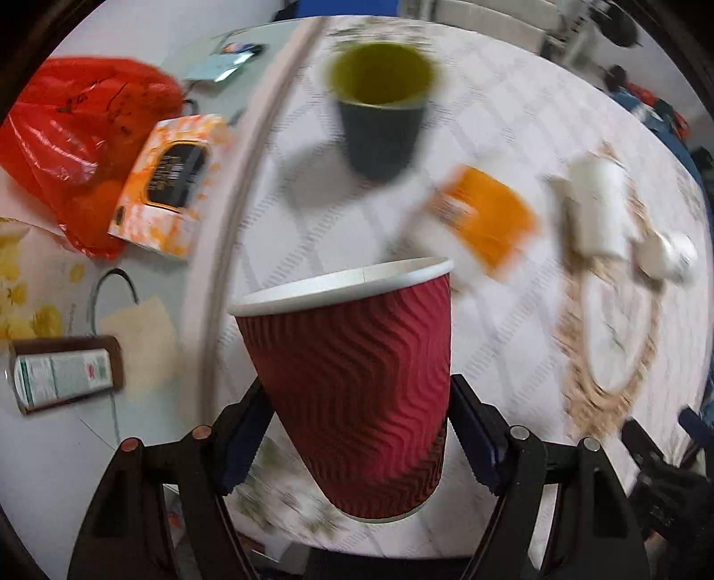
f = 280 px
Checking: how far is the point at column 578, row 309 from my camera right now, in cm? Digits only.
21.2

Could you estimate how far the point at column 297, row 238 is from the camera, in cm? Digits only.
23.2

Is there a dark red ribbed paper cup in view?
yes

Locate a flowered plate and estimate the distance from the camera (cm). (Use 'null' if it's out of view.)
null

